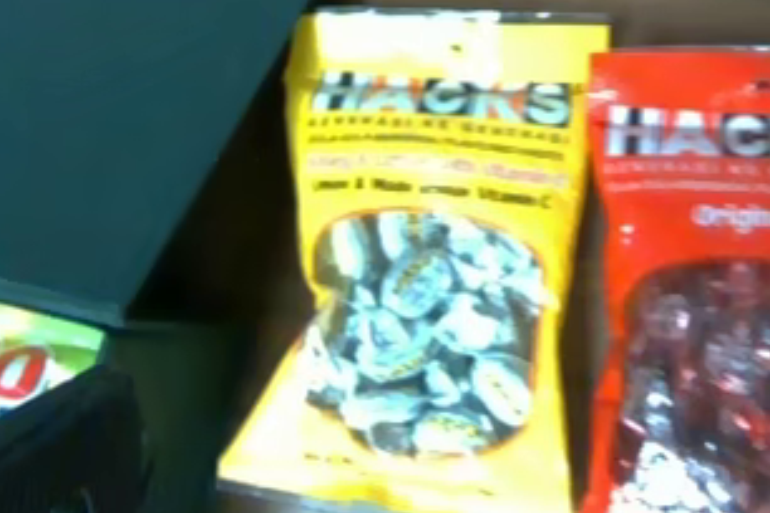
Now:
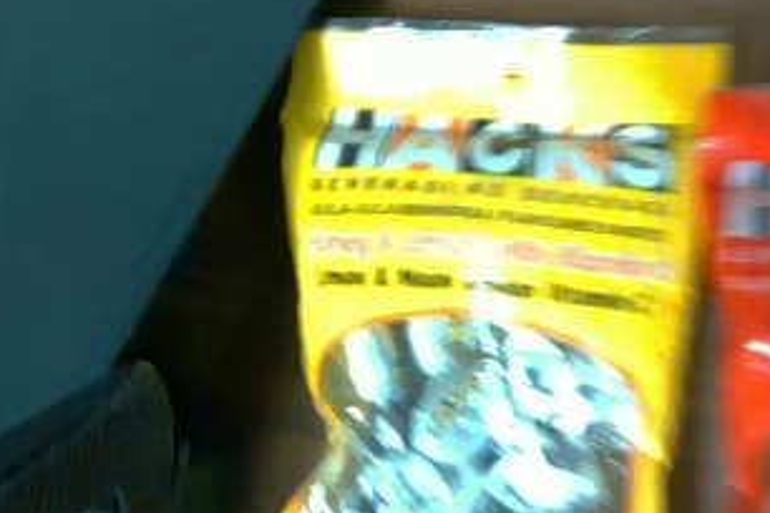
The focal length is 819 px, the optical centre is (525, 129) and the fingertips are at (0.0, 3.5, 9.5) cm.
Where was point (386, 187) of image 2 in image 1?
[363, 122]
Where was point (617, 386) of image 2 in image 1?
[528, 260]
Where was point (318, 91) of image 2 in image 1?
[312, 59]
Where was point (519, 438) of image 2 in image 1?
[458, 299]
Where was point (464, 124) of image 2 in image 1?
[420, 82]
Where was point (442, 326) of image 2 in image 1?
[402, 221]
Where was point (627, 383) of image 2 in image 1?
[535, 257]
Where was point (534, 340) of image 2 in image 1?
[469, 230]
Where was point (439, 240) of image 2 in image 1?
[401, 158]
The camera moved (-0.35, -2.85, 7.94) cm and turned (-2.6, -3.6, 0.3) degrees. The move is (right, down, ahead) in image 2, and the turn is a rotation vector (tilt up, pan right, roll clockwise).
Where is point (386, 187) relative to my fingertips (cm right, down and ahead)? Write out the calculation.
Match in image 1: (363, 122)
Lens distortion: small
Corrected for the turn = (363, 122) rotated by (2.6, 3.6, -0.3) degrees = (416, 86)
Shift in y = 86 − 187 = -101 px
Pixels from centre = 86 − 129 = -43 px
Depth = (focal length × move down − pixels from centre × move ahead) ÷ shift = (819 × (-2.85) − (-43) × 7.94) ÷ (-101) = (-2334.15 − (-341.42)) ÷ (-101) = -1992.73 ÷ (-101) = 19.7 cm
Right of the camera = (x − centre x) × depth ÷ focal length = (386 − 525) × 19.7 ÷ 819 = -3.3 cm
Down from the camera = (y − centre y) × depth ÷ focal length = (187 − 129) × 19.7 ÷ 819 = 1.4 cm
From the fingertips = (right, down, depth) − fingertips = (-3.3, 1.4, 19.7) − (0.0, 3.5, 9.5) = (-3.3, -2.1, 10.2) cm
Between the fingers? no
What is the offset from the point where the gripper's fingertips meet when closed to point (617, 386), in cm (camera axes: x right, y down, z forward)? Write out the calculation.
Match in image 1: (528, 260)
Lens distortion: small
Corrected for the turn = (528, 260) rotated by (2.6, 3.6, -0.3) degrees = (580, 222)
Shift in y = 222 − 386 = -164 px
Pixels from centre = 222 − 129 = 93 px
Depth = (focal length × move down − pixels from centre × move ahead) ÷ shift = (819 × (-2.85) − 93 × 7.94) ÷ (-164) = (-2334.15 − 738.42) ÷ (-164) = -3072.57 ÷ (-164) = 18.7 cm
Right of the camera = (x − centre x) × depth ÷ focal length = (617 − 525) × 18.7 ÷ 819 = 2.1 cm
Down from the camera = (y − centre y) × depth ÷ focal length = (386 − 129) × 18.7 ÷ 819 = 5.9 cm
From the fingertips = (right, down, depth) − fingertips = (2.1, 5.9, 18.7) − (0.0, 3.5, 9.5) = (2.1, 2.4, 9.2) cm
Between the fingers? no
